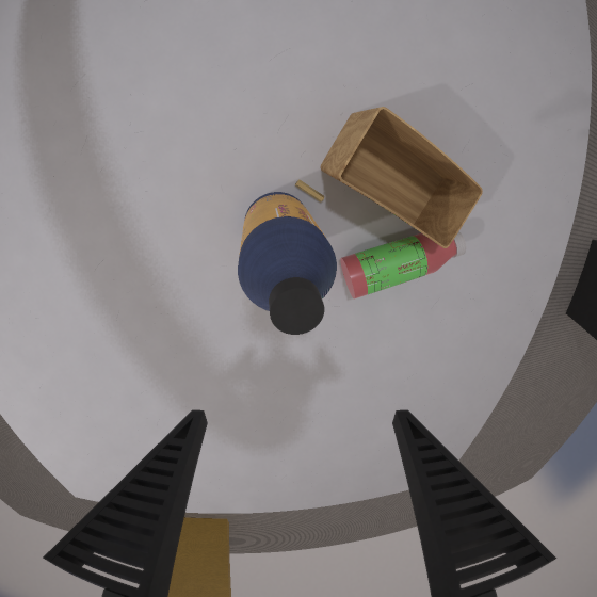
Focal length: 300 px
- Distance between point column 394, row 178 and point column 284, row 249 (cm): 19.3
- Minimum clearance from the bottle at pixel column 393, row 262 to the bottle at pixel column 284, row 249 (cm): 4.1
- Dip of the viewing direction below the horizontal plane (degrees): 59
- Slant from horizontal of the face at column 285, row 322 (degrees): 0
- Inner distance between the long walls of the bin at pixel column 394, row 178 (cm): 6.9
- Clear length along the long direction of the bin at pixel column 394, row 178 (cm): 12.8
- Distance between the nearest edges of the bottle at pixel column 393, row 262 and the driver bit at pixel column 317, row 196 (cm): 6.4
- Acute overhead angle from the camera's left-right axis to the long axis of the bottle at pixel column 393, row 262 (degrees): 16
